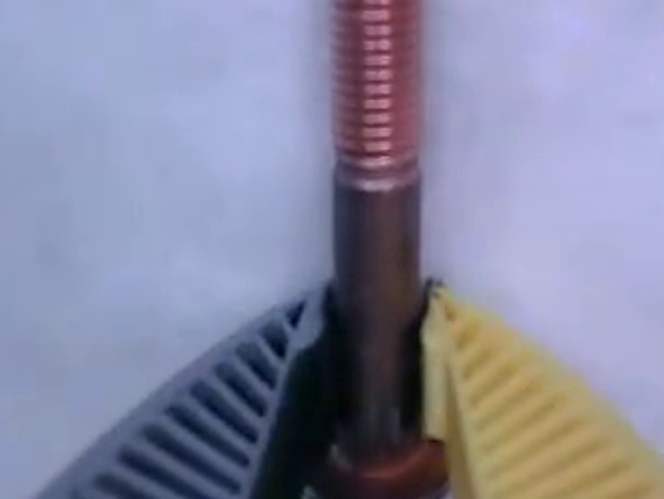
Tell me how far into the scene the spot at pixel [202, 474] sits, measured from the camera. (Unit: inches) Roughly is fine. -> Roughly 4 inches.
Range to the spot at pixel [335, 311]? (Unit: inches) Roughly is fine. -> Roughly 5 inches.
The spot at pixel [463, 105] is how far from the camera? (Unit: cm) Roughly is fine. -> Roughly 11 centimeters.
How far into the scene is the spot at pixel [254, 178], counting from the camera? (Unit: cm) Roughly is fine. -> Roughly 12 centimeters.
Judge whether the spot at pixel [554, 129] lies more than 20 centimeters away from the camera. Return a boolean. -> False
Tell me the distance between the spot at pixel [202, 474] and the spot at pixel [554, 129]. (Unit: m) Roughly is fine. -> Roughly 0.05 meters.
